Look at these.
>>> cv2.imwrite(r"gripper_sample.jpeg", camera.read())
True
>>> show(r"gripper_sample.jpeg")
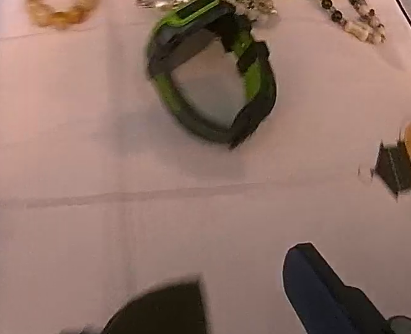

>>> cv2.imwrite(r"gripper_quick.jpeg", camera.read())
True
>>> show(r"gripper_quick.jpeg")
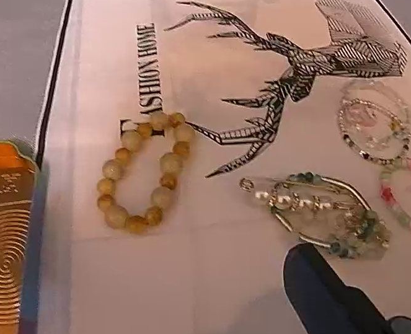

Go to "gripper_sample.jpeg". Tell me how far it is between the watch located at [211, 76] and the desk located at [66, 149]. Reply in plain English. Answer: Roughly 8.5 centimeters in a straight line.
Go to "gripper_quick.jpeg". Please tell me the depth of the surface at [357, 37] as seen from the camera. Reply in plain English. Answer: 31.3 centimeters from the camera.
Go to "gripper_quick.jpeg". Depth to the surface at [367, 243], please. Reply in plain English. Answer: It's roughly 20.3 centimeters from the lens.
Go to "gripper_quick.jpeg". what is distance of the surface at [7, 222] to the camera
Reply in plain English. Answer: Looks like 19.9 centimeters.
